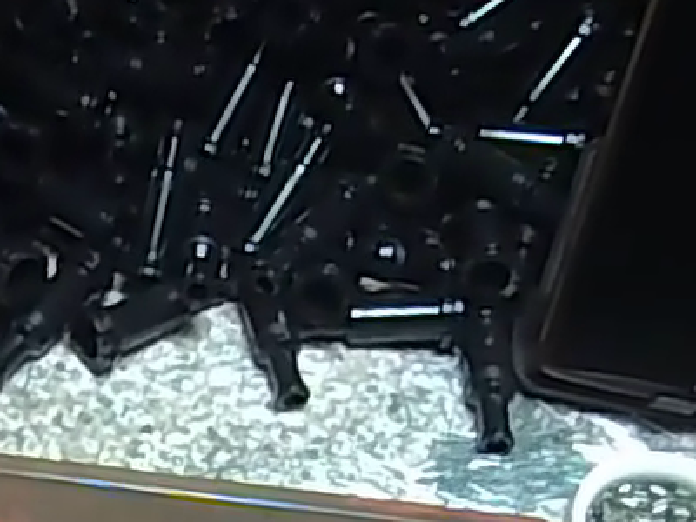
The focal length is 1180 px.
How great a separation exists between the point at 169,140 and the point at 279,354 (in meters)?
0.101

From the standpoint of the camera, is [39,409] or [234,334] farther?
[234,334]

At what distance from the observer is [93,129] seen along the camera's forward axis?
49.2 cm

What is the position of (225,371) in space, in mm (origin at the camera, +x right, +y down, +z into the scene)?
(-48, 43, 460)

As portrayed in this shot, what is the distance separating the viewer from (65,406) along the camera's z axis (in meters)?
0.432

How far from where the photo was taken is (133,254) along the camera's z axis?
1.543ft

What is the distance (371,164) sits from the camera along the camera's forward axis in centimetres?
50.5

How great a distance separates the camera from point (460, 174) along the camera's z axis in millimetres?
498

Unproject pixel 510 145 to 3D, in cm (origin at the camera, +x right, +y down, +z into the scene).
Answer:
(6.9, -4.9, 51.4)

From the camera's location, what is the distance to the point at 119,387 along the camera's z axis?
44.4 cm

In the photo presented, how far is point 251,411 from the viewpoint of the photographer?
0.447 metres

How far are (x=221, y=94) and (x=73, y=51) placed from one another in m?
0.070

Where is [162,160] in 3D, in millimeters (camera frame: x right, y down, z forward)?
(-76, -41, 480)

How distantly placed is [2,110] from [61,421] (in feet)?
0.440

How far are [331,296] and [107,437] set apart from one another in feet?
0.332

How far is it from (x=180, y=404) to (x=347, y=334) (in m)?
0.075

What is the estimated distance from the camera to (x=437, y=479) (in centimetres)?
43.7

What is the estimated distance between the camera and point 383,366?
477mm

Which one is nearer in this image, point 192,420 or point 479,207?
point 192,420

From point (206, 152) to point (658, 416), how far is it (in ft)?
0.701
